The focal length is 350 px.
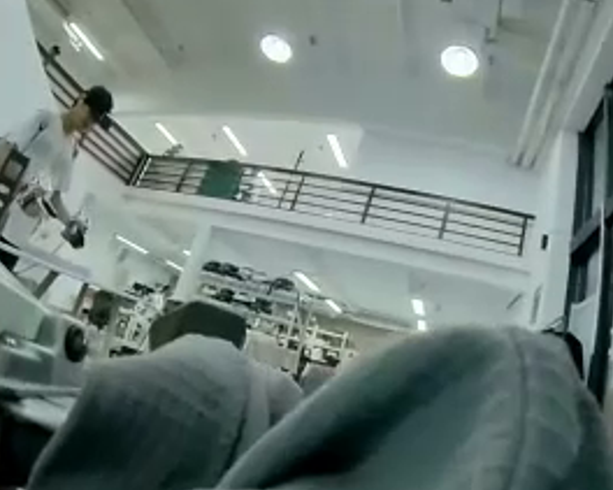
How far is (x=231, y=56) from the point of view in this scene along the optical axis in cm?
626.6

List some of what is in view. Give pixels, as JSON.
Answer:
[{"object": "cloth", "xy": [412, 474]}]

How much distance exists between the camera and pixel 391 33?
481.0 cm

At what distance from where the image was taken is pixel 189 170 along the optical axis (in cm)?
712.8

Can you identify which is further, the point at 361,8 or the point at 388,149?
the point at 388,149

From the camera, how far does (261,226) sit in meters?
5.929

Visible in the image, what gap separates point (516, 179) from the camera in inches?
200.93

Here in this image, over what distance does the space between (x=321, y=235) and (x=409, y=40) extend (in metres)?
3.232

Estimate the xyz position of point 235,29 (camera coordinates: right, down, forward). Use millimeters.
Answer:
(-1340, -3563, 5751)

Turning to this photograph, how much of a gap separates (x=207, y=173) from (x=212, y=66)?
1966mm

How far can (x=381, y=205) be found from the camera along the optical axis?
18.367 feet

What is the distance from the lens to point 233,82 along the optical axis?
6677mm

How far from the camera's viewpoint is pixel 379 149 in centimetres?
614.3

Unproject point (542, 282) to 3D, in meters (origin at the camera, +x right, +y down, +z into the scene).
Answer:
(2.714, 0.380, 3.423)

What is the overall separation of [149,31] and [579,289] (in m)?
8.227

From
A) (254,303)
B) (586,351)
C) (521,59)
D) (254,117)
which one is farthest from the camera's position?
(254,117)

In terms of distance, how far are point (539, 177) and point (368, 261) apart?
327.5 cm

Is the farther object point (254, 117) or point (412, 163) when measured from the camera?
point (254, 117)
